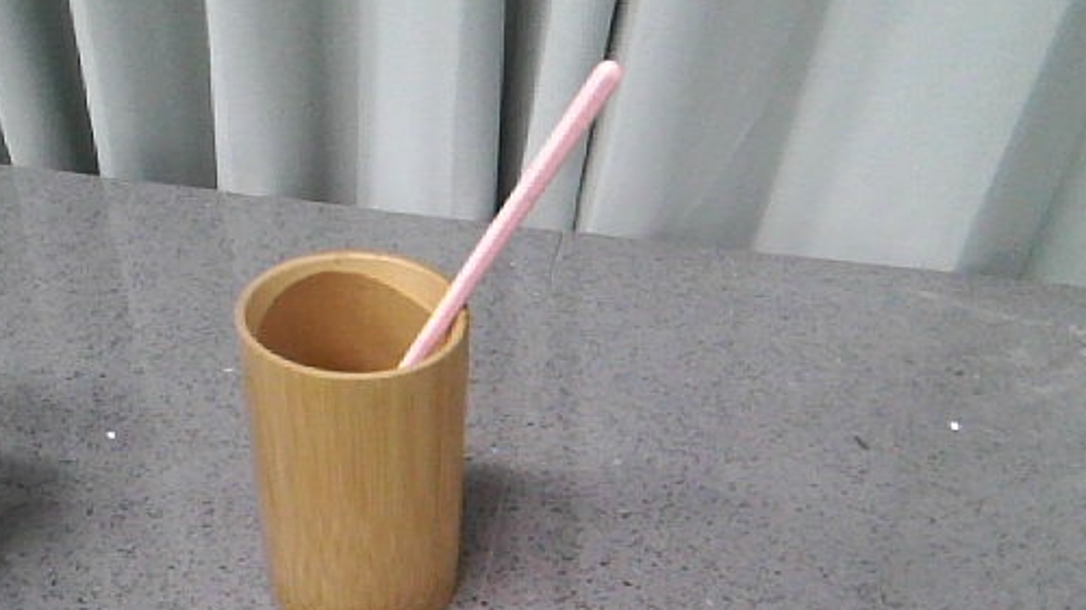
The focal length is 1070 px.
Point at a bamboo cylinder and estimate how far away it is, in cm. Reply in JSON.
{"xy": [355, 437], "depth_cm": 34.4}
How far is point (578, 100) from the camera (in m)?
0.324
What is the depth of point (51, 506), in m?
0.471
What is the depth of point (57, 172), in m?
0.723
